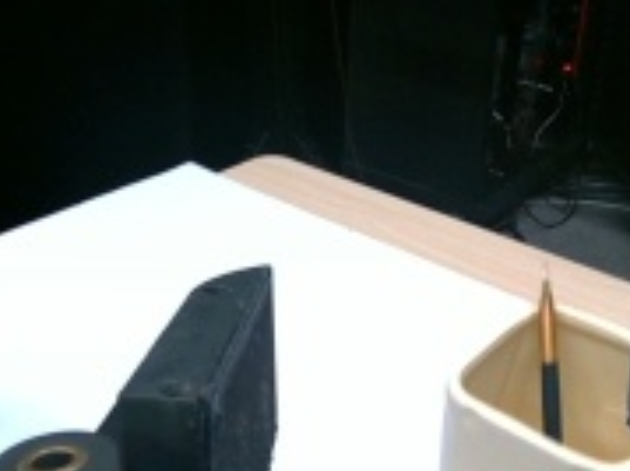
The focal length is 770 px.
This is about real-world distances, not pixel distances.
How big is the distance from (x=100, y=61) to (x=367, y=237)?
1.09 m

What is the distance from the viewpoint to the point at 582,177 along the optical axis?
7.135ft

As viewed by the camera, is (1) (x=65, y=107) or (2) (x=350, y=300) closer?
(2) (x=350, y=300)

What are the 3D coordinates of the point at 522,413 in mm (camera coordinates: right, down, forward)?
(96, 82, 341)

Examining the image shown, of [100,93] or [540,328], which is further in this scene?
[100,93]

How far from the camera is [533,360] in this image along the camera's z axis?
0.33 metres

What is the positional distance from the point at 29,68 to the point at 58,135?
137mm

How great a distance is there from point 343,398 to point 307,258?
0.16 m

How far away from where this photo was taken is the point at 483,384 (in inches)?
12.20

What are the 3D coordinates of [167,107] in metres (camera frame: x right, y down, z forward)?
(-0.317, -0.277, 1.720)

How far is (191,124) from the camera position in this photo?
1.80 metres

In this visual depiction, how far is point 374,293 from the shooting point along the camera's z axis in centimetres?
53.9

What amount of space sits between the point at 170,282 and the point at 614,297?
327 mm

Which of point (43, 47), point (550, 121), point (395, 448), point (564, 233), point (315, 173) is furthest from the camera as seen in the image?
point (550, 121)

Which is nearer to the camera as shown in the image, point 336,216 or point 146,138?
point 336,216

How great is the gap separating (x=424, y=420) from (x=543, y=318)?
13.3 cm

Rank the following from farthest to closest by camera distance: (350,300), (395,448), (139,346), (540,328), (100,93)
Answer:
(100,93), (350,300), (139,346), (395,448), (540,328)

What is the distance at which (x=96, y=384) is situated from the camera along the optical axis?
1.523ft

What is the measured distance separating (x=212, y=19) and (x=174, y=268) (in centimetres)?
122.7

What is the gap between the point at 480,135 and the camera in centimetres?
175.6

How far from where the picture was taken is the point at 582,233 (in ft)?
6.25

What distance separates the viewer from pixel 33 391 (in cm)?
46.0

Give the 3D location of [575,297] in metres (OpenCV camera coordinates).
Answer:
(0.195, 0.046, 0.555)
